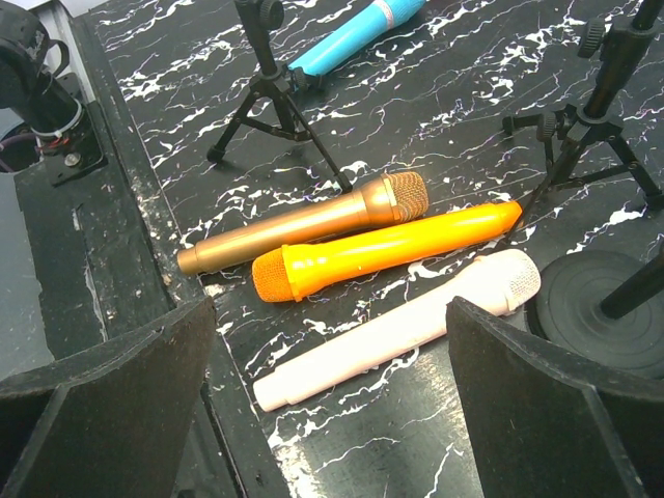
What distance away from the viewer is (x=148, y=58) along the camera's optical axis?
565 millimetres

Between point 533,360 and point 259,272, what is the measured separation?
0.270m

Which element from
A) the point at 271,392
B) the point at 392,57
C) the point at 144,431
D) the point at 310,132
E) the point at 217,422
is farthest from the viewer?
the point at 392,57

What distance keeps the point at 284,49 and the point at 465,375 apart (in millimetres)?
515

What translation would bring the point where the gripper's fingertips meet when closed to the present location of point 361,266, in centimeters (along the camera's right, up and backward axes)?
(2.6, 0.9, -18.9)

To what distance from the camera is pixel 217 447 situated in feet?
1.055

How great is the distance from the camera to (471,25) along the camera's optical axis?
1.628 ft

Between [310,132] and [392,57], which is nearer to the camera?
[310,132]

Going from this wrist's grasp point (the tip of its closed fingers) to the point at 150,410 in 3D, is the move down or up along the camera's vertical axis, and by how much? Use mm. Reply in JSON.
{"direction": "down", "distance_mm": 18}

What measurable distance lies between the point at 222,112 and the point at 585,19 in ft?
1.454

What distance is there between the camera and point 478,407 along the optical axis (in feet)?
0.378

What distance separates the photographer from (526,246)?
0.355 m

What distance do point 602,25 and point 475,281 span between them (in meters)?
0.178

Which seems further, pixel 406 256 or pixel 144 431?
pixel 406 256

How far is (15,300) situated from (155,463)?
1.378 ft

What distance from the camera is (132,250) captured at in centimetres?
42.2

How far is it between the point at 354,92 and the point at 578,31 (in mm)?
268

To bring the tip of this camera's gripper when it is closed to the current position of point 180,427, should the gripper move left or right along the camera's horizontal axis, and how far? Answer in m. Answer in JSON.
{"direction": "left", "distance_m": 0.042}

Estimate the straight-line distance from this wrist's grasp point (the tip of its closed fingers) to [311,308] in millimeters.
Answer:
212

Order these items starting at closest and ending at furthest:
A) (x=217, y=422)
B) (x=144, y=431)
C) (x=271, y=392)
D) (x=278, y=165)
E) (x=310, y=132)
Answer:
(x=144, y=431) < (x=271, y=392) < (x=217, y=422) < (x=310, y=132) < (x=278, y=165)

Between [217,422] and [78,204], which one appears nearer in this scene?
[217,422]

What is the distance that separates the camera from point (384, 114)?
0.450 metres

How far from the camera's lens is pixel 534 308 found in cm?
31.8

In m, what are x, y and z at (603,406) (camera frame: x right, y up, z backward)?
(0.042, -0.024, -0.062)

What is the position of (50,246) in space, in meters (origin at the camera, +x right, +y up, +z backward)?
(-0.307, 0.007, -0.437)

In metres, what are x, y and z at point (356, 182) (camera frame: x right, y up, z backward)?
(0.024, 0.072, -0.415)

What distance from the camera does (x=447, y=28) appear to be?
0.500m
